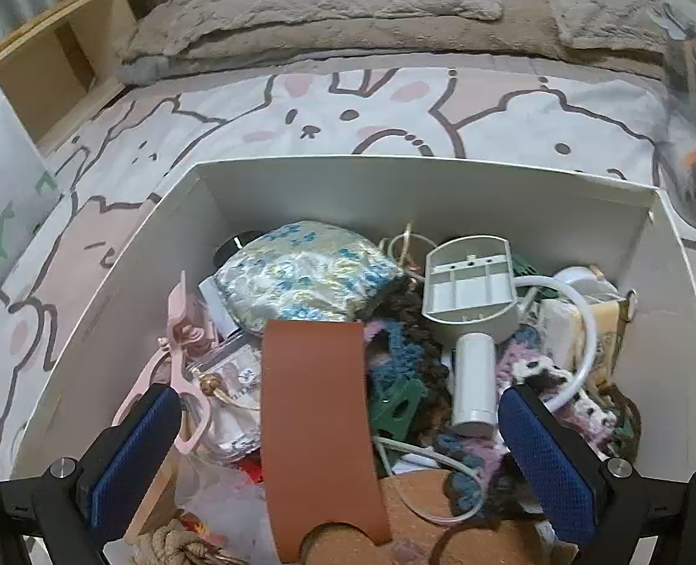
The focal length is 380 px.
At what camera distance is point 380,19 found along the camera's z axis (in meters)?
0.534

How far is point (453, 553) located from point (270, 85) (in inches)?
23.71

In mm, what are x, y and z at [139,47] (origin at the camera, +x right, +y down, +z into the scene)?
(-483, -548, 648)

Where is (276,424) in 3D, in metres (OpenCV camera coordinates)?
(-0.029, 0.057, 0.143)

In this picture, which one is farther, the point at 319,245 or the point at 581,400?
the point at 319,245

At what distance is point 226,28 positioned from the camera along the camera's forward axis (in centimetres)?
57.5

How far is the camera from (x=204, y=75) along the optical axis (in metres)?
0.647

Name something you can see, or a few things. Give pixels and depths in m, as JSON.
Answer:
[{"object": "brown leather strap", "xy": [317, 427], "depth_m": 0.142}, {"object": "floral pouch", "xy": [302, 275], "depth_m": 0.195}, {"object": "white box", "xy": [424, 184], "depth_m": 0.209}]

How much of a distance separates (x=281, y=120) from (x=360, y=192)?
30.5cm

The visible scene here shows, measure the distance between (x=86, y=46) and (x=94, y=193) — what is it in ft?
2.348

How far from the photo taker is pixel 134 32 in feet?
2.180

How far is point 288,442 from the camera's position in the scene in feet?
0.456

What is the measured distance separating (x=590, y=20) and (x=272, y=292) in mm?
664

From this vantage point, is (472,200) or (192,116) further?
(192,116)

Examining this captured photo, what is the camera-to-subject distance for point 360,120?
428 mm

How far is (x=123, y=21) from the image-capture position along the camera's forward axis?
0.659 metres

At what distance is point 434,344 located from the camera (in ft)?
0.579

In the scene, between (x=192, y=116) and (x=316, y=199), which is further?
(x=192, y=116)
